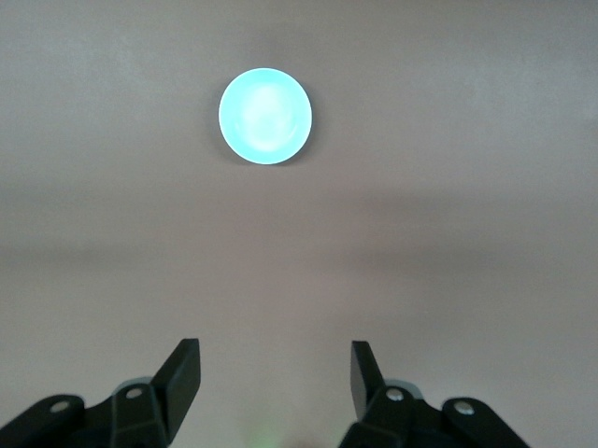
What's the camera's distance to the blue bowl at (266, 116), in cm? About 50.4 centimetres
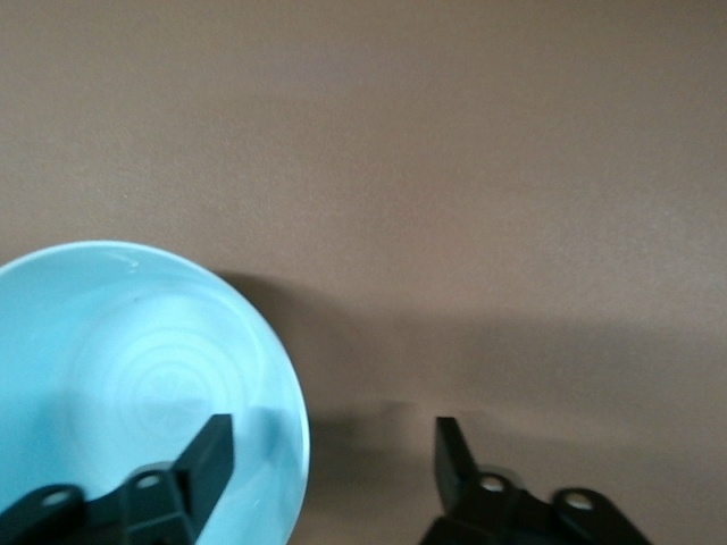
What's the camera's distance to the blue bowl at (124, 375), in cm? About 16.6 centimetres
